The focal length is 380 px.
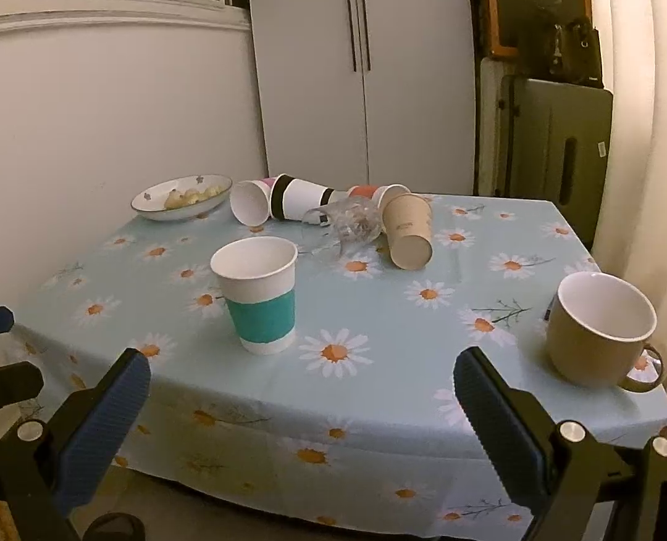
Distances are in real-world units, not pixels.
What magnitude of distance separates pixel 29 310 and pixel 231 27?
147.8cm

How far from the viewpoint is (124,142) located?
3.040ft

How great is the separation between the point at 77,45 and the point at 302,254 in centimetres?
81.9

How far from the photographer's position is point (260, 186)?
22.49 inches

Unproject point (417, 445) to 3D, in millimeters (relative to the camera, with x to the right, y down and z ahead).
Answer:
(67, 136, 268)

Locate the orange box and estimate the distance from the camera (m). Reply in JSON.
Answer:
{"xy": [538, 0], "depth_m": 0.949}

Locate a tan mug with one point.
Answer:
(601, 326)

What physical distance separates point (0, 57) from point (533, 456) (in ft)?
3.167

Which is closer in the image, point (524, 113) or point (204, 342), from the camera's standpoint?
point (204, 342)

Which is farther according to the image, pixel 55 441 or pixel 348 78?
pixel 348 78

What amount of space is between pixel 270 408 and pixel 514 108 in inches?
48.20

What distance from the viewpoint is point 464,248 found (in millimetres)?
496

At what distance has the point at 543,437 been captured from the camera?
7.2 cm

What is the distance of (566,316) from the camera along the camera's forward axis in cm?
25.7

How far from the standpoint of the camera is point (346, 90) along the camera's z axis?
1577 mm

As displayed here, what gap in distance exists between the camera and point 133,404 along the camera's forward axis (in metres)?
0.093

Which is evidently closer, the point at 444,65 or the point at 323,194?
the point at 323,194

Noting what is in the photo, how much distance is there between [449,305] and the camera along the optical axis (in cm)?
39.3

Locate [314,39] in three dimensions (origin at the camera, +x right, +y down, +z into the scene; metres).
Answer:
(-0.066, -1.037, 1.481)
